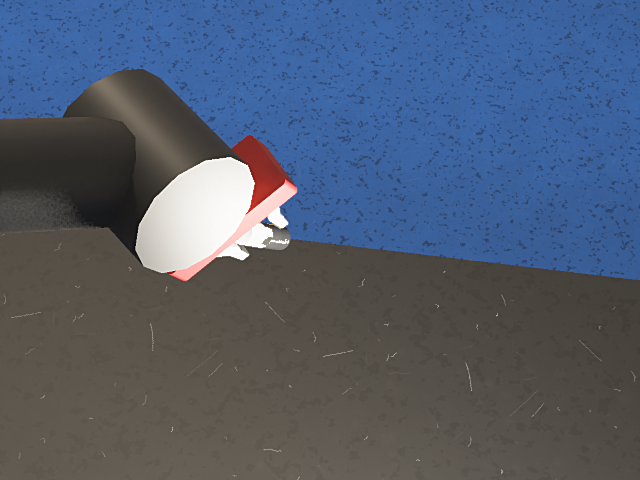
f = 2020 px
- foreground pick, the point at (x=632, y=314) vs the point at (x=149, y=234): The point at (x=149, y=234)
- depth to the point at (x=141, y=143): 1.2 meters
- the battery at (x=266, y=237) camera distance: 1.4 meters
- the point at (x=293, y=292) rearward offset from the point at (x=253, y=199): 0.6 meters
- measured depth of the point at (x=530, y=290): 1.9 meters
